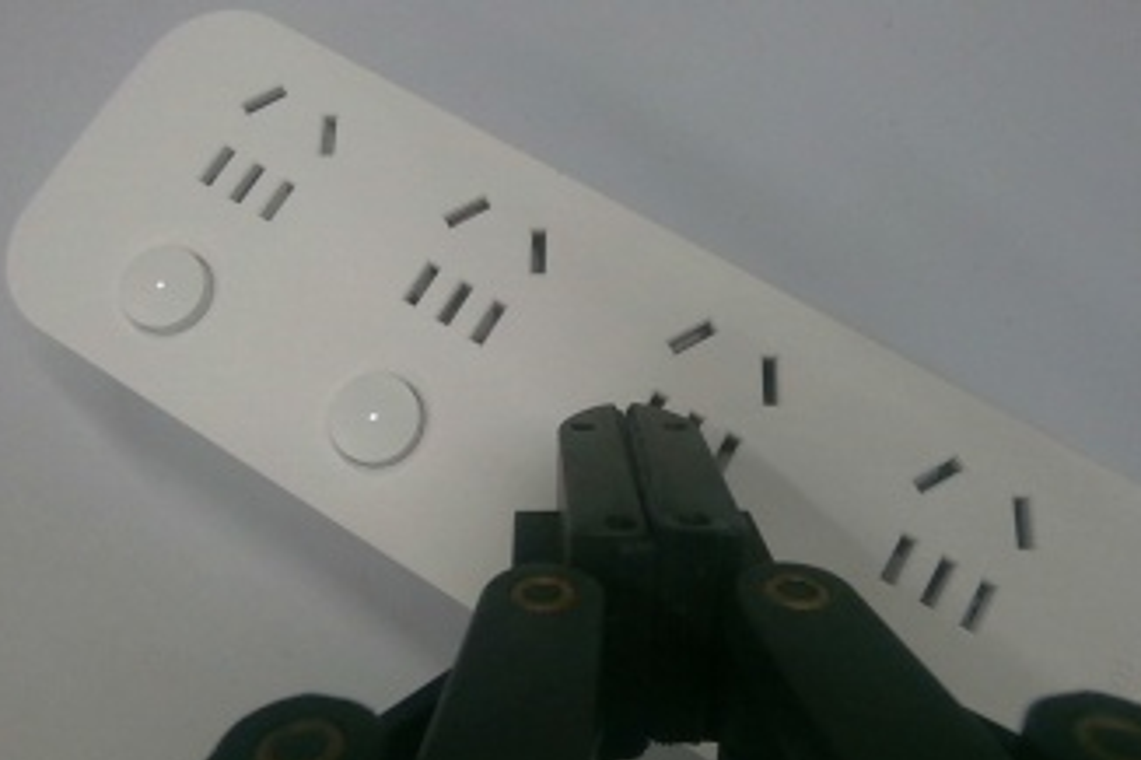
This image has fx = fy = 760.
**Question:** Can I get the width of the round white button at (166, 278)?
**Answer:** 1.5 cm

